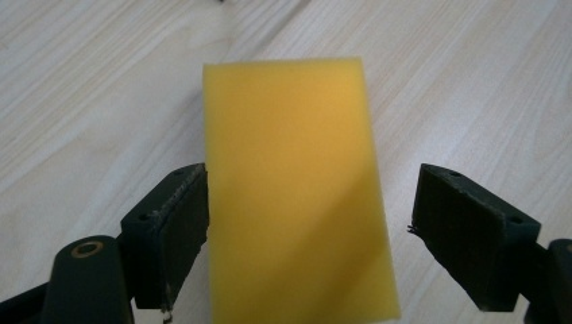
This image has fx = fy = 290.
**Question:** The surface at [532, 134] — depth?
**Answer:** 15.9 cm.

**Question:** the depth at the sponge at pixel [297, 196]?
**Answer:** 11.6 cm.

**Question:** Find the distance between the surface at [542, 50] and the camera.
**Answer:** 16.9 cm.

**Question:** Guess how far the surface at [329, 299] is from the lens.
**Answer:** 10.9 cm.

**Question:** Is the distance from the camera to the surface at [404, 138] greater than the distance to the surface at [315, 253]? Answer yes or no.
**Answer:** Yes.

